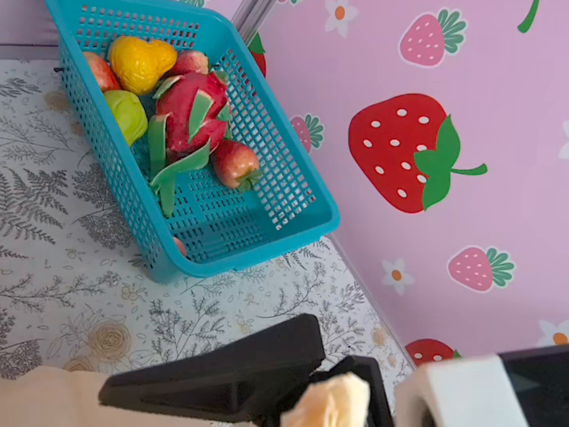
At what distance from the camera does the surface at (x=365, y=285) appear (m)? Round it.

0.80 metres.

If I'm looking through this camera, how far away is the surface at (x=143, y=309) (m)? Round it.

0.50 metres.

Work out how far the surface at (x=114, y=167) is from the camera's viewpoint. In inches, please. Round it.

20 inches.

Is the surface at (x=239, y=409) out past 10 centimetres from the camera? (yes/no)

Yes.

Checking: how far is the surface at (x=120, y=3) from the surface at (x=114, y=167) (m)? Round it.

0.20 metres.

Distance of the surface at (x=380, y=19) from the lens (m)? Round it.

0.67 metres.

